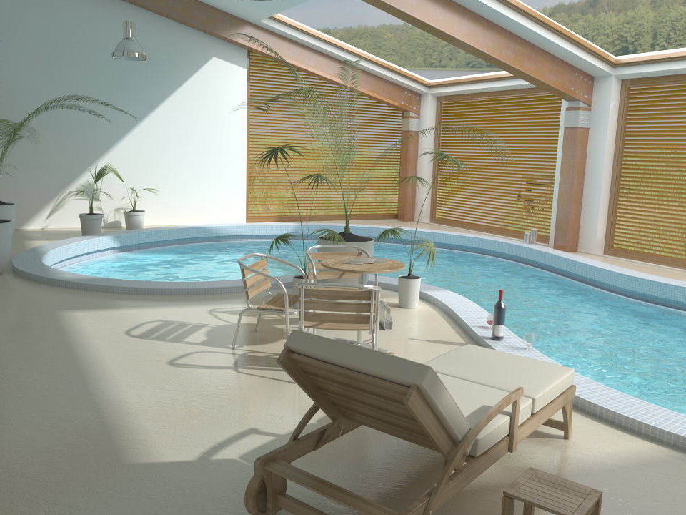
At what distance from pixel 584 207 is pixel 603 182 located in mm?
557

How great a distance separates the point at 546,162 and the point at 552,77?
2471 millimetres

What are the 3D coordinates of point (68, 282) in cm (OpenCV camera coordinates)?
(-311, 29, 718)

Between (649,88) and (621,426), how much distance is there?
27.5 feet

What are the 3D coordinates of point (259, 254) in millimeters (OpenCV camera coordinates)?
(-736, -28, 5556)

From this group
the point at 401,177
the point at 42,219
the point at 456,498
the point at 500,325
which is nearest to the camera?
the point at 456,498

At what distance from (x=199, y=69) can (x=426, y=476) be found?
37.0ft

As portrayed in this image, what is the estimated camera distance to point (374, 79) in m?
14.5

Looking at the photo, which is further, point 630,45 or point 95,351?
point 630,45

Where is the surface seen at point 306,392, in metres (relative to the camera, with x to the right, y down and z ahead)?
(-0.16, 0.60, 2.82)

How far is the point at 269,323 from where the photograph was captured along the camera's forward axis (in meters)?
6.01

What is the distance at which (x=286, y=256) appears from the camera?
1140 centimetres

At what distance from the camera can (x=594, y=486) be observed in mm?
3212

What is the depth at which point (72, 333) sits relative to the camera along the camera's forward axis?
5471 millimetres

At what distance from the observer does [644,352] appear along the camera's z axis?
252 inches

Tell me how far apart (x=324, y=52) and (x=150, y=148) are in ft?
13.9

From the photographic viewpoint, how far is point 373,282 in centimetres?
779

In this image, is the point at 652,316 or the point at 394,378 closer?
the point at 394,378

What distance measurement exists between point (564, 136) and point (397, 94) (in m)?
4.82

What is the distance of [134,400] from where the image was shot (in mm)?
4094

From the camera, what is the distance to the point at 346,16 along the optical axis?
66.1ft

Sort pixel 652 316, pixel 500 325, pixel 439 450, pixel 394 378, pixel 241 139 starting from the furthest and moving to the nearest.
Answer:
pixel 241 139, pixel 652 316, pixel 500 325, pixel 439 450, pixel 394 378

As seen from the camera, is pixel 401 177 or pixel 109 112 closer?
pixel 109 112
